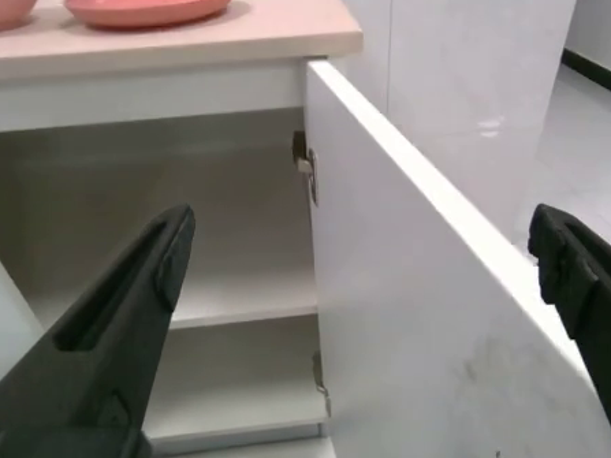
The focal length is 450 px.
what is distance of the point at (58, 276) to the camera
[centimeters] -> 68.8 cm.
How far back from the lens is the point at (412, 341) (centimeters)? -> 26.2 cm.
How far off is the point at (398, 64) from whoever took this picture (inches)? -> Close to 37.8 in.
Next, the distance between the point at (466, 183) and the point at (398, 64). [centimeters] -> They're about 37.7 cm apart.
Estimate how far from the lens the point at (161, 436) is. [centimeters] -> It's roughly 75.3 cm from the lens.
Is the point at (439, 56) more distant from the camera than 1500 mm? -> No.
